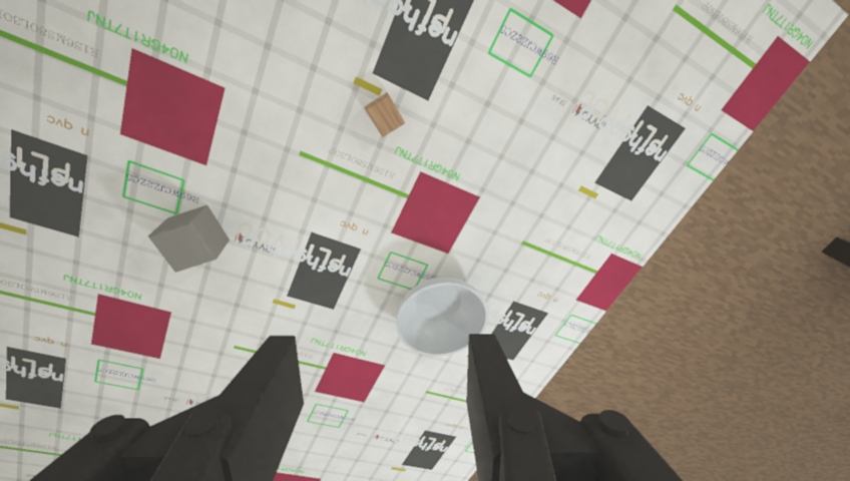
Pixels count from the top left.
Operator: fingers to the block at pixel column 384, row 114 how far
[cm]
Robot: 24.2
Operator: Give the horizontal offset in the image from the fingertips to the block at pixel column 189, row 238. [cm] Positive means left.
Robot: 17.5
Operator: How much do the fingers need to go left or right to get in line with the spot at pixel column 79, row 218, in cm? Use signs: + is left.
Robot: 27.8
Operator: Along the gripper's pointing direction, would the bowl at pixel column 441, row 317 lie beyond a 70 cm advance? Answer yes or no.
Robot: no
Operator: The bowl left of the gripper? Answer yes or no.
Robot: no
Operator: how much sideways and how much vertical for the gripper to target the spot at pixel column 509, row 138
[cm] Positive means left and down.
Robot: -8.6, -3.8
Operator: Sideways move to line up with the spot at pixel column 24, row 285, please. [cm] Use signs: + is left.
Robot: 34.7
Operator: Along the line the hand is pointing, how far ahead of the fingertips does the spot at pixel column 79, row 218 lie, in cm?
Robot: 23.3
